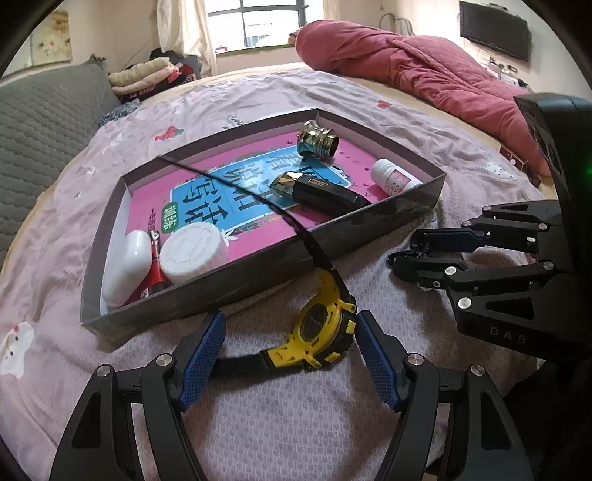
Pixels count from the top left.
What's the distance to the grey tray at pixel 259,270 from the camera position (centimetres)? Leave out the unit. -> 13.0
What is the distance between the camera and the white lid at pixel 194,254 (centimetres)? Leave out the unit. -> 14.0
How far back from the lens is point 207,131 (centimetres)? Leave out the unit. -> 37.2
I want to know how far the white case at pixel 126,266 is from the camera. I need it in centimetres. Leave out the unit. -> 12.3
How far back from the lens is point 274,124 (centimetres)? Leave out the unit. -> 28.6
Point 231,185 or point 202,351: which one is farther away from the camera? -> point 231,185
